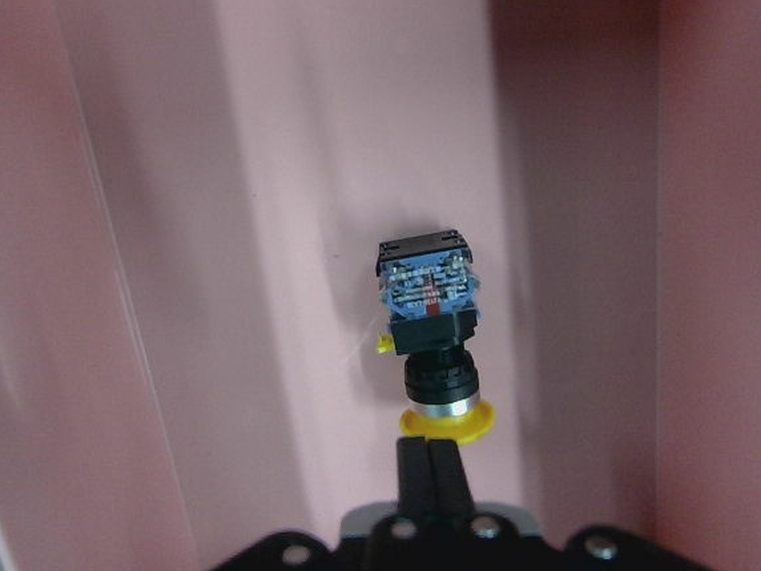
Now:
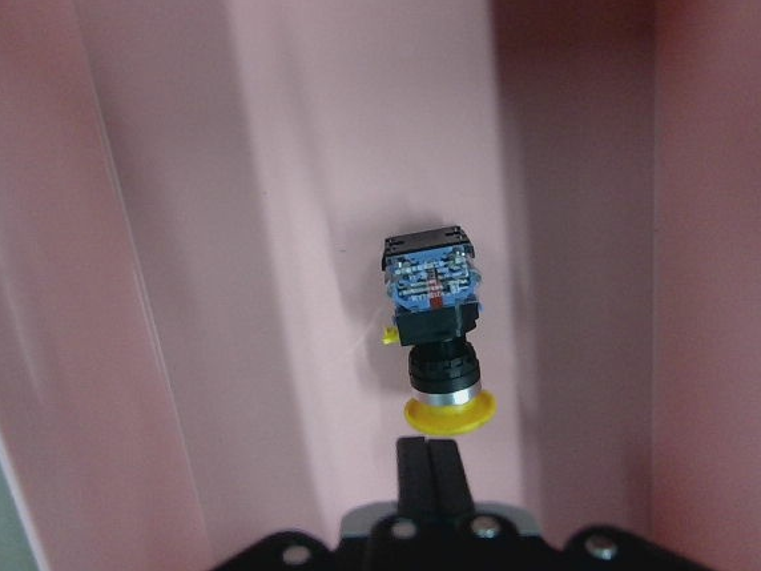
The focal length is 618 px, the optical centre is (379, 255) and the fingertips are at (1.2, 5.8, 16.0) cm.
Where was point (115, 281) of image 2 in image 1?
[96, 285]
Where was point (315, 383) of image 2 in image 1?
[307, 394]
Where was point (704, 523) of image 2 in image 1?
[712, 535]
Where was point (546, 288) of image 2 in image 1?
[546, 293]
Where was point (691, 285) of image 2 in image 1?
[697, 288]
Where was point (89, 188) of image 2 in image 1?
[70, 188]
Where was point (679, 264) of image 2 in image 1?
[684, 266]
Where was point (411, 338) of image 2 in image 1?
[407, 346]
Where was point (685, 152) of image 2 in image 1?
[690, 152]
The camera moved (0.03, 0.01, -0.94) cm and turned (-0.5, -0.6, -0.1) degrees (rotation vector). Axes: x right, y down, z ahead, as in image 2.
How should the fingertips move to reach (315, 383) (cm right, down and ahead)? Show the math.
Same point in image 1: (307, 394)
Lens distortion: small
Without the rotation = (307, 394) rotated by (0.5, 0.6, 0.1) degrees = (313, 388)
Parallax in y = 388 - 383 = 5 px, too small to triangulate
Estimated depth ~ 27.2 cm
Right of the camera = (x - centre x) * depth / focal length = (315 - 379) * 27.2 / 618 = -2.8 cm
Down from the camera = (y - centre y) * depth / focal length = (383 - 255) * 27.2 / 618 = 5.6 cm
Offset = (right, down, depth) - fingertips = (-2.8, 5.6, 27.2) - (1.2, 5.8, 16.0) = (-4.0, -0.2, 11.2) cm
Between the fingers? no
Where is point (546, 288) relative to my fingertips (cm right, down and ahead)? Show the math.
Same point in image 1: (546, 293)
Lens distortion: small
Without the rotation = (546, 293) rotated by (0.5, 0.6, 0.1) degrees = (553, 288)
Parallax in x = 553 - 546 = 7 px, too small to triangulate
Estimated depth ~ 25.9 cm
Right of the camera = (x - centre x) * depth / focal length = (546 - 379) * 25.9 / 618 = 7.0 cm
Down from the camera = (y - centre y) * depth / focal length = (288 - 255) * 25.9 / 618 = 1.4 cm
Offset = (right, down, depth) - fingertips = (7.0, 1.4, 25.9) - (1.2, 5.8, 16.0) = (5.8, -4.4, 9.9) cm
Between the fingers? no
